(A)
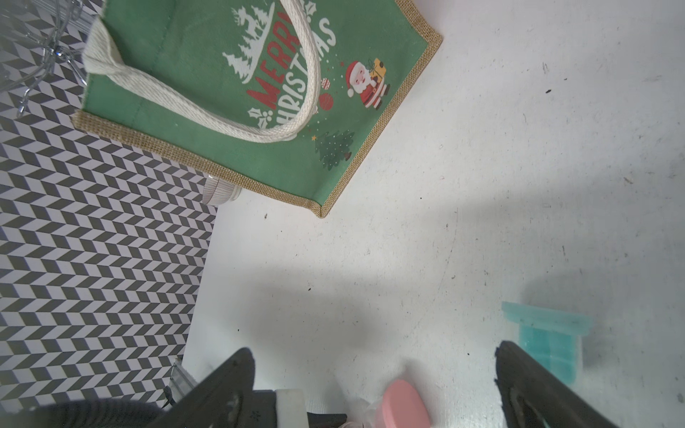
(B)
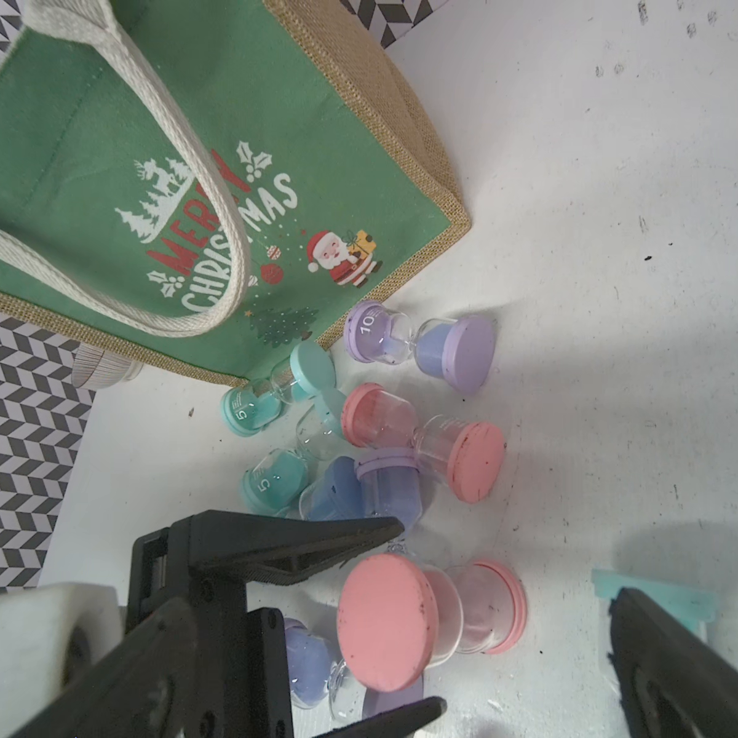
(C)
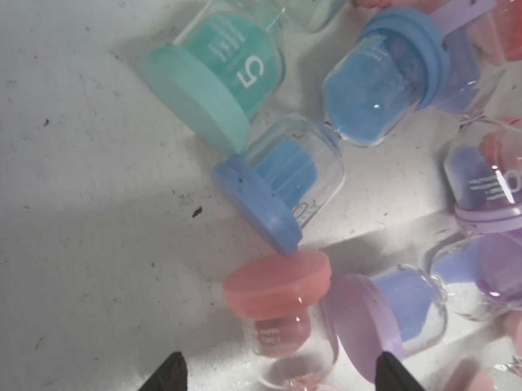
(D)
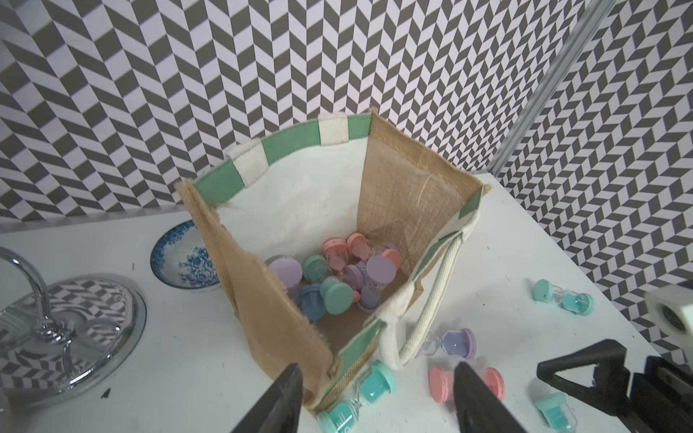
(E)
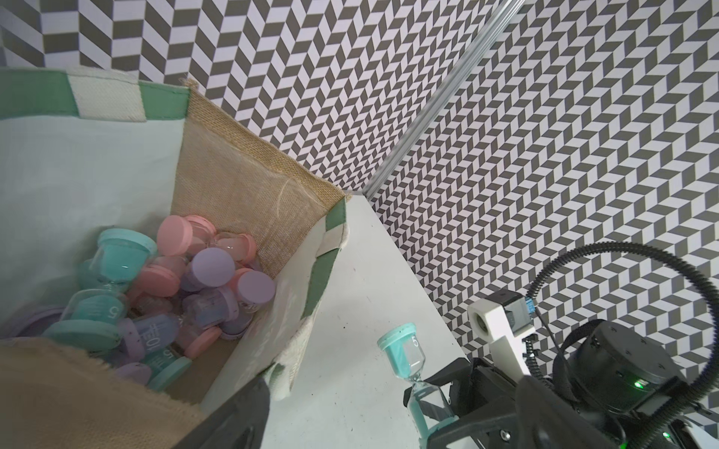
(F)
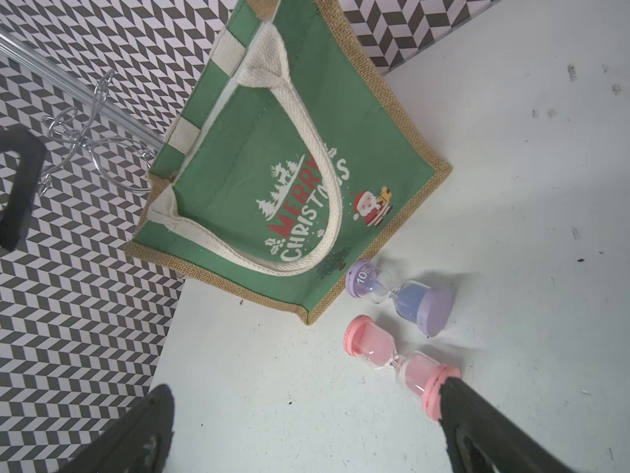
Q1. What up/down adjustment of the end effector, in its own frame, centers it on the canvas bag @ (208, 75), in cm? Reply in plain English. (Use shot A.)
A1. According to the wrist camera, the canvas bag @ (208, 75) sits relative to the claw's center line at 10.1 cm up.

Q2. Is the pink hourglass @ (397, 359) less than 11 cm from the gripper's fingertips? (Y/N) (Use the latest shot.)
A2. N

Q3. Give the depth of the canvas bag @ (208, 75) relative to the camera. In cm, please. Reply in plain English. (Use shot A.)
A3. The depth of the canvas bag @ (208, 75) is 19.4 cm.

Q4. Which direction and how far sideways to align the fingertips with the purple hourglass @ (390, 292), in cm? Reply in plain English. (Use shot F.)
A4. The arm's lateral step to align the jaws with the purple hourglass @ (390, 292) is 10.8 cm right.

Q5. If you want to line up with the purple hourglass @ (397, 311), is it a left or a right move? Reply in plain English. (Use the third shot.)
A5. Relative to my fingers, the purple hourglass @ (397, 311) is on my right.

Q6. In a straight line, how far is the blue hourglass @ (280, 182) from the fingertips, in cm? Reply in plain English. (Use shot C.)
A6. The gap from the gripper tips to the blue hourglass @ (280, 182) is around 5.7 cm.

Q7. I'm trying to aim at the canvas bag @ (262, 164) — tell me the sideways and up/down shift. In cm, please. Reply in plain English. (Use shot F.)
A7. Pointing the fingers straight at the canvas bag @ (262, 164) calls for a shift of 2.5 cm left and 4.7 cm up.

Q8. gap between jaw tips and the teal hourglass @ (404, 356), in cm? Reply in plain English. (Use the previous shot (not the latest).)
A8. Measured at the fingertips, my distance to the teal hourglass @ (404, 356) is 17.6 cm.

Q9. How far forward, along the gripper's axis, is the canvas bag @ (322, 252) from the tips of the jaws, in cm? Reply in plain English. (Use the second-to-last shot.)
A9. For the fingertips to be even with the canvas bag @ (322, 252), the arm must advance 16.6 cm.

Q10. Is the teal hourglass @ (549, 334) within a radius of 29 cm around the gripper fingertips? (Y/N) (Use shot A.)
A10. Y

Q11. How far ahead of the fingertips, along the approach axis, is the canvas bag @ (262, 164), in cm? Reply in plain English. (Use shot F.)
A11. The remaining forward travel before the fingers are even with the canvas bag @ (262, 164) is 15.9 cm.

